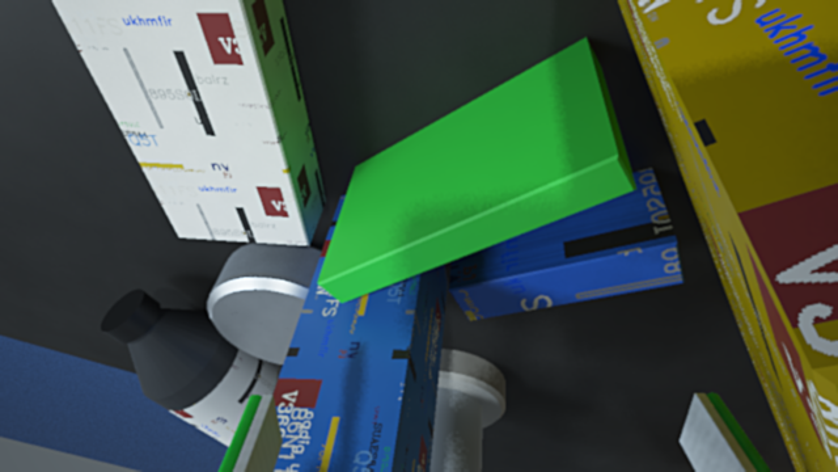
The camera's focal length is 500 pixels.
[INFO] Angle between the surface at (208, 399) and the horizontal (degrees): 38
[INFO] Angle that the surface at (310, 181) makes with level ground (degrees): 90
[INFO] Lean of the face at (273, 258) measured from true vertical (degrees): 0
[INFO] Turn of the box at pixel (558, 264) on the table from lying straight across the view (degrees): 26
